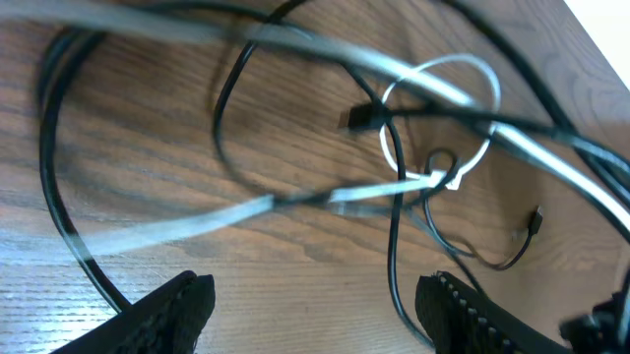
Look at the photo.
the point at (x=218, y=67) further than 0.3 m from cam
no

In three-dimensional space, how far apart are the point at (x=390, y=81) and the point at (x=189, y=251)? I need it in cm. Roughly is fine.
19 cm

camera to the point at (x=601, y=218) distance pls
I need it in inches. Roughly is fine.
24 in

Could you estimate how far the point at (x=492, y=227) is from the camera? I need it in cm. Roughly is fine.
37 cm

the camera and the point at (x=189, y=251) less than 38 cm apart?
yes

